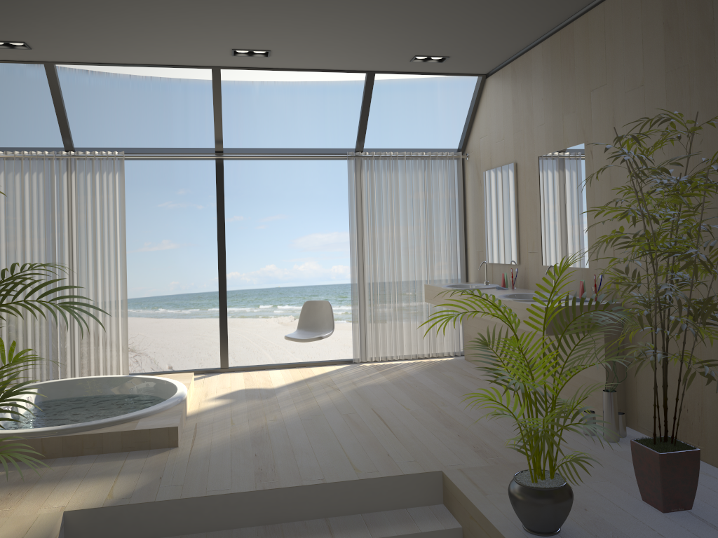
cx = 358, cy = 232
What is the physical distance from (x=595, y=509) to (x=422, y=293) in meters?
3.57

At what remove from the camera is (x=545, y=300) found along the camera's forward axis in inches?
162

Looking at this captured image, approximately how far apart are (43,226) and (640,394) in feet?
16.4

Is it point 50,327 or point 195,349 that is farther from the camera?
point 195,349

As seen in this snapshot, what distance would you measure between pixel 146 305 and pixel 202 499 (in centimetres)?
1316

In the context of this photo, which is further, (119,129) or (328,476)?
(119,129)

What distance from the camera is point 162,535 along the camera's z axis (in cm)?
294

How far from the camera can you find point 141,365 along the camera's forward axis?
600 inches

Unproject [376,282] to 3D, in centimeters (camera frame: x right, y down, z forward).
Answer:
(17, 50, 613)

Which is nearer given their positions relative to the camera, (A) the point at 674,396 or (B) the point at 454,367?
(A) the point at 674,396

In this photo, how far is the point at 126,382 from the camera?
16.7 feet

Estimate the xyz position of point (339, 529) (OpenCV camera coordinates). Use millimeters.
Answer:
(-92, 1427, 2975)

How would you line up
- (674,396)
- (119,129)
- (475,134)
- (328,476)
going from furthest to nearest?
(119,129) → (475,134) → (674,396) → (328,476)

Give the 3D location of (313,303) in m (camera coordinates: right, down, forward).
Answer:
(-0.43, 0.68, 5.85)

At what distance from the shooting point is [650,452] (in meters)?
2.69

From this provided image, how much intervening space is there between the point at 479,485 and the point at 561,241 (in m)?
2.18

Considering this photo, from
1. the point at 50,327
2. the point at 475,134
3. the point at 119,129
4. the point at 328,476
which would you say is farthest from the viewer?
the point at 119,129

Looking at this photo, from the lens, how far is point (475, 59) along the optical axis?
5360mm

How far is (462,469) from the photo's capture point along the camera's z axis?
10.6 feet

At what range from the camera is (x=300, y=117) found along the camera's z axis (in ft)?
53.8

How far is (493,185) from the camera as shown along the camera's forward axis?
5.70m

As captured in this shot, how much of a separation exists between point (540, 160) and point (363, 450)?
265 cm

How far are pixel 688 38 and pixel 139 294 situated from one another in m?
14.2
